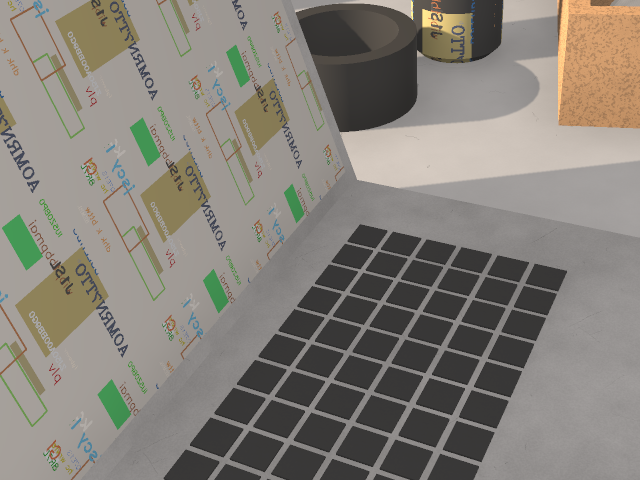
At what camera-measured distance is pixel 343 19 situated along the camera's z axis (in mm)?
658

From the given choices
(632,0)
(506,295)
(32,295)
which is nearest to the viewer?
(32,295)

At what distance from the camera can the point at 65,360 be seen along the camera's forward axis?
1.173ft

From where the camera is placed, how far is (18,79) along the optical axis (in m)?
0.34

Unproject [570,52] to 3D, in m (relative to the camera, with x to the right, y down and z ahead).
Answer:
(0.152, -0.114, 0.570)

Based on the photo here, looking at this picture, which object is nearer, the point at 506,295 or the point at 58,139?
the point at 58,139

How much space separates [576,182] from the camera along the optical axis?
0.55 m

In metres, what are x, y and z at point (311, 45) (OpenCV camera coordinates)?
(-0.006, -0.137, 0.662)

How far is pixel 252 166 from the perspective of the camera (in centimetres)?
46.0

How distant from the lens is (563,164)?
0.56 meters

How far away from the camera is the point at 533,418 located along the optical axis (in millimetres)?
383

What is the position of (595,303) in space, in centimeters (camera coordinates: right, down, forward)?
(12.9, 3.0, 43.8)

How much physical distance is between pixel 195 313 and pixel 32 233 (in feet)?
0.31

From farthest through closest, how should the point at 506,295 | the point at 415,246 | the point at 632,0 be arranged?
1. the point at 632,0
2. the point at 415,246
3. the point at 506,295

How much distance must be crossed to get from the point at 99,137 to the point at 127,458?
130 mm

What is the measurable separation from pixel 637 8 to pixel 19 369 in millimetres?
411

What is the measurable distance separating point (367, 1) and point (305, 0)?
5.4 centimetres

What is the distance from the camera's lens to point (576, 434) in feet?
1.23

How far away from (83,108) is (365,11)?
324 millimetres

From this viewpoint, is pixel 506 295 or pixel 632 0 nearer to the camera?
pixel 506 295

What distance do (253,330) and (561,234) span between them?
0.17 metres

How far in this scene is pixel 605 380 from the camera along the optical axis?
39.8 centimetres
